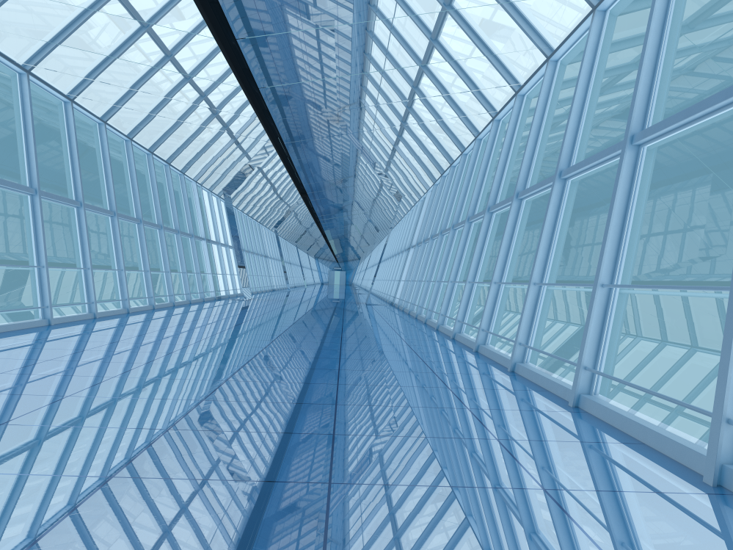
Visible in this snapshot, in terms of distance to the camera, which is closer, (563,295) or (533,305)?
(533,305)

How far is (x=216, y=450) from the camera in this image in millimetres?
3835

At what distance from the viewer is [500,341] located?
21.7 metres

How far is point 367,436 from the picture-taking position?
4.28 m

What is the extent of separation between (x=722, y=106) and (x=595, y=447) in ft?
7.94

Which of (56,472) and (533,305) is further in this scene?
(533,305)

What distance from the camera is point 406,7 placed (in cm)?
665

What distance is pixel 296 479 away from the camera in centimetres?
339

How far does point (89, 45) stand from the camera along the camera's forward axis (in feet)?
27.5

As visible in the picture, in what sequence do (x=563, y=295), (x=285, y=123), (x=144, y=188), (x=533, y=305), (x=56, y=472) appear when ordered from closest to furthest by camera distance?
(x=56, y=472) < (x=533, y=305) < (x=285, y=123) < (x=563, y=295) < (x=144, y=188)

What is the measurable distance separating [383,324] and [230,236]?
1289 cm

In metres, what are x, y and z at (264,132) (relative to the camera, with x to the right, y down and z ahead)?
(-1.99, -2.67, 11.85)

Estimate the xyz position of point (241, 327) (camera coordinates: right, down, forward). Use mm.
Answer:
(-2296, 897, 12223)

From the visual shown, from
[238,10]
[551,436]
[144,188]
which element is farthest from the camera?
[144,188]

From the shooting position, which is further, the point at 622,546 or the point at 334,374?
the point at 334,374

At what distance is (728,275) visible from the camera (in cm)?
3566

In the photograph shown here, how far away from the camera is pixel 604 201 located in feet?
97.8

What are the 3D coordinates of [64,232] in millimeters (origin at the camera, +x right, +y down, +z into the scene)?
(-14687, -2043, 31082)

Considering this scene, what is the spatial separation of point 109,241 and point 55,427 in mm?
28665

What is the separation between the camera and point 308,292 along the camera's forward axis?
4304 centimetres

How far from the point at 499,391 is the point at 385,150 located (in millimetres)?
10097

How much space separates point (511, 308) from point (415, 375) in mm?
15528

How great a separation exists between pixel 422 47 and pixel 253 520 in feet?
22.0
